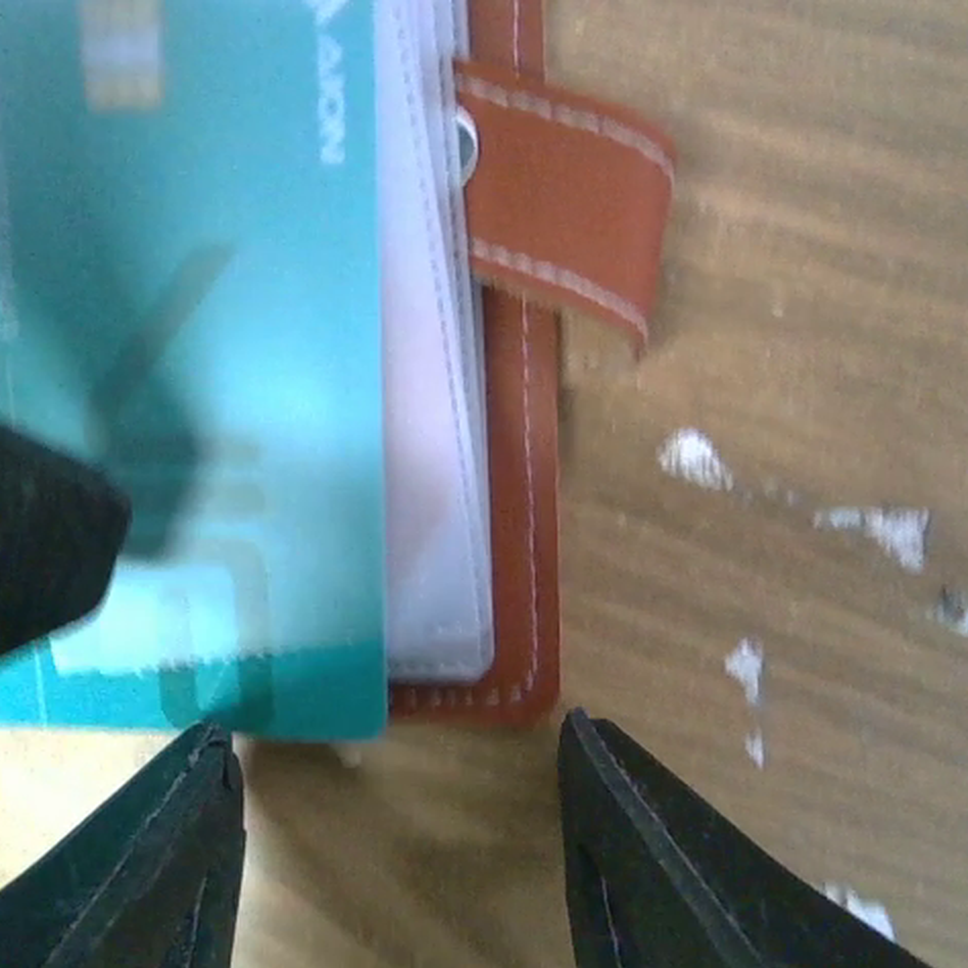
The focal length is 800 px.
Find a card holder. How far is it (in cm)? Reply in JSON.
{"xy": [568, 188], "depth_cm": 8.5}
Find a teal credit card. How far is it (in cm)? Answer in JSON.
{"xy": [133, 182], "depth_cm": 8.4}
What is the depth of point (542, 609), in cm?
9.5
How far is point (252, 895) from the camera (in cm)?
10.2
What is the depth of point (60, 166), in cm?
8.4
